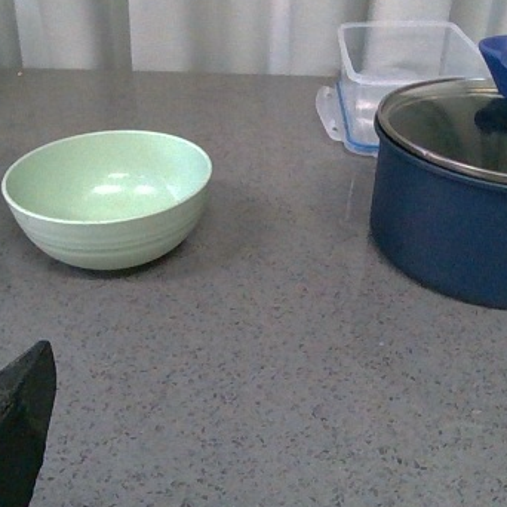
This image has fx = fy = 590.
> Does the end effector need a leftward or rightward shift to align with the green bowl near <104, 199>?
left
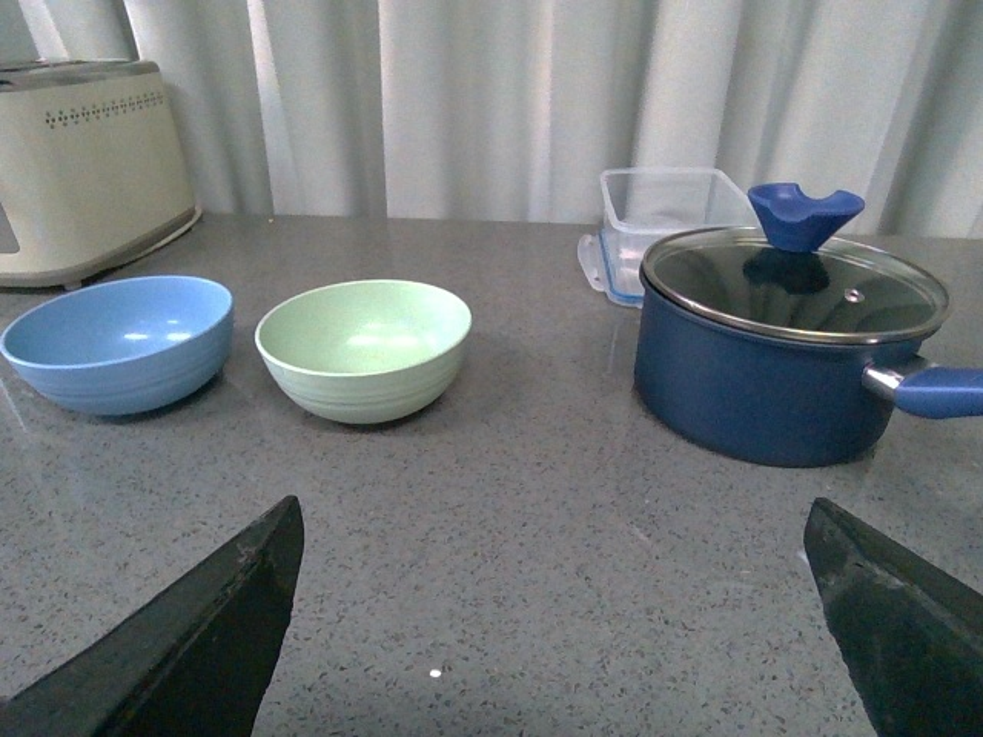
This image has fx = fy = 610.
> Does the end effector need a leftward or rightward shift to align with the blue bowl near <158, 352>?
left
